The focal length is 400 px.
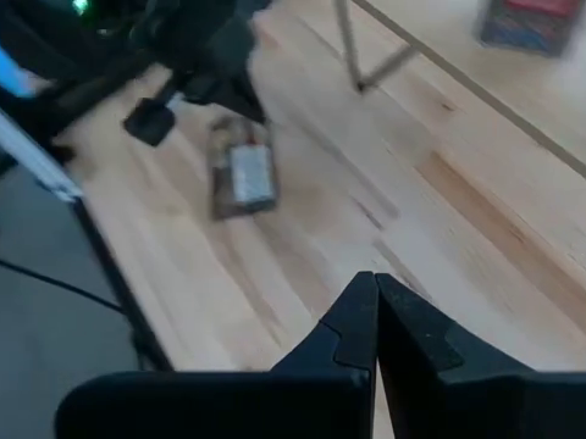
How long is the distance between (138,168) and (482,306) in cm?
42.6

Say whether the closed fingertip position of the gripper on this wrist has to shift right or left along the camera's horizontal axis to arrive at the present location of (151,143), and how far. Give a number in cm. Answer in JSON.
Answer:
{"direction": "left", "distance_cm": 13.8}

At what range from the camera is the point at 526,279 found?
33.9 cm

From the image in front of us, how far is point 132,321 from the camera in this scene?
439 mm

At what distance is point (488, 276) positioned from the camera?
1.149 ft

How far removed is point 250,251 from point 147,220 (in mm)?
140

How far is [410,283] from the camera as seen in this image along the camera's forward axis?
36.9 cm

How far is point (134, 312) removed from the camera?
0.44m

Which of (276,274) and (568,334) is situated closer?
(568,334)

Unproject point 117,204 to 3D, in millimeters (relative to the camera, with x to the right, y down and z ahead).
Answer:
(-210, -18, 502)

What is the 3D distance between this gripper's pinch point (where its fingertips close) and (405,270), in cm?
28.3

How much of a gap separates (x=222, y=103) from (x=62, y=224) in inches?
10.92

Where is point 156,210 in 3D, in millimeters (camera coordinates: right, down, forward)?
(-158, -11, 483)

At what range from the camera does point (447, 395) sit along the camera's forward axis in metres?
0.05

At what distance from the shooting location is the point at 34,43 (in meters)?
0.25

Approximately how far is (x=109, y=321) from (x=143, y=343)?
5.4 cm

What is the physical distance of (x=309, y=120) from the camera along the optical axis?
46.7 centimetres

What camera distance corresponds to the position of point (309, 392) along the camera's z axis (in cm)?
3.4

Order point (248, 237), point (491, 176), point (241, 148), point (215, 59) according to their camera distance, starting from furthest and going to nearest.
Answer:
point (241, 148), point (248, 237), point (491, 176), point (215, 59)

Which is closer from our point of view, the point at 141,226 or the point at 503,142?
the point at 503,142

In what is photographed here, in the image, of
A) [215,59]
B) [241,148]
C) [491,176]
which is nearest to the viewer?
[215,59]

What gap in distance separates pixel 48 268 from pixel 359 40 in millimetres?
466

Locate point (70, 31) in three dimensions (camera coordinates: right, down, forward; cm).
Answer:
(-13.1, -11.2, 24.9)

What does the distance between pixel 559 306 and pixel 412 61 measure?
0.31m

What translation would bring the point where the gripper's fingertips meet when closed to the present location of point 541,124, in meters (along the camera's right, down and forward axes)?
(0.136, -0.080, 0.129)

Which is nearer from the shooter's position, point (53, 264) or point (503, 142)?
point (503, 142)

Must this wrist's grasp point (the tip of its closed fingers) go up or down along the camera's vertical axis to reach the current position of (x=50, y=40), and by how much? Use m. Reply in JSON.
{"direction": "up", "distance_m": 0.126}
